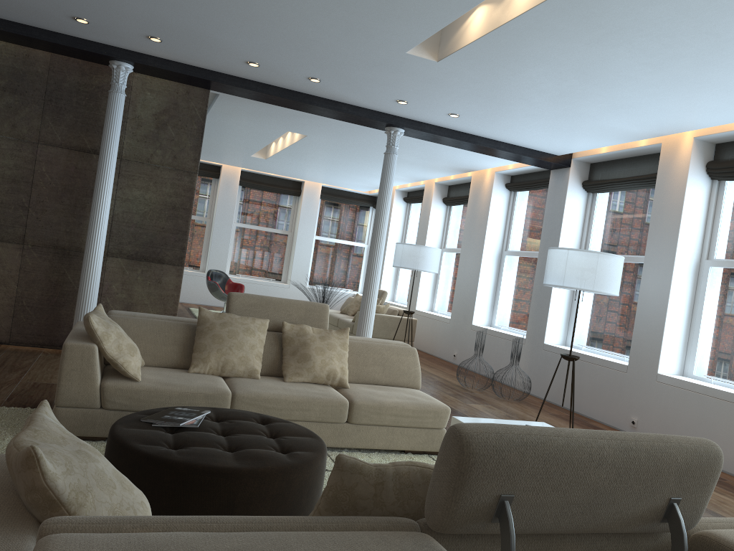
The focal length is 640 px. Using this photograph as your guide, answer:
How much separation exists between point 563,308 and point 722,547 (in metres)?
6.56

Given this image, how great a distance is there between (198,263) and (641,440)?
13.0 meters

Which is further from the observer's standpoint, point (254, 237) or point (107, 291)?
point (254, 237)

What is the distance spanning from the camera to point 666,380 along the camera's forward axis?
6096 mm

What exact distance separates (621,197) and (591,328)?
160cm

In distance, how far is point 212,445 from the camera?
9.52ft

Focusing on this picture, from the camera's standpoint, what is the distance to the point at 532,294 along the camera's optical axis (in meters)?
8.86

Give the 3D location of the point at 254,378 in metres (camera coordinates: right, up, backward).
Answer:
(-0.77, -0.71, -4.39)

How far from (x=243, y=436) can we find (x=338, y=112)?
4559 millimetres

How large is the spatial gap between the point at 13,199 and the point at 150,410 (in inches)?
156

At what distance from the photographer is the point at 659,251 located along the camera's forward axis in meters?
6.40

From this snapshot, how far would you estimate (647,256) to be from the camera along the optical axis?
6.54m

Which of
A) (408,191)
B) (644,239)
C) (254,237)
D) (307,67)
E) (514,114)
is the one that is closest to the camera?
(307,67)

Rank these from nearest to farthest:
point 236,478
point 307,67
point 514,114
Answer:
point 236,478 → point 307,67 → point 514,114

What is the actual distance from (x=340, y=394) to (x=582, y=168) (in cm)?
509

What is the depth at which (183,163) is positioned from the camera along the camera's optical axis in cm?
673

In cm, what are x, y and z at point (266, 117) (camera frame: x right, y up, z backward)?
(-129, 203, -815)

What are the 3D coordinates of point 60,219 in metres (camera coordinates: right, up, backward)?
(-3.06, 0.56, -6.35)

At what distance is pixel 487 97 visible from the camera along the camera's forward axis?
19.4 ft

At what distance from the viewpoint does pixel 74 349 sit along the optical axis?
366cm

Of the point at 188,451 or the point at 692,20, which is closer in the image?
the point at 188,451

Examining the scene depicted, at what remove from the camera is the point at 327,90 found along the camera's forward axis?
6.47 meters

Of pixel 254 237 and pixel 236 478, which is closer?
pixel 236 478
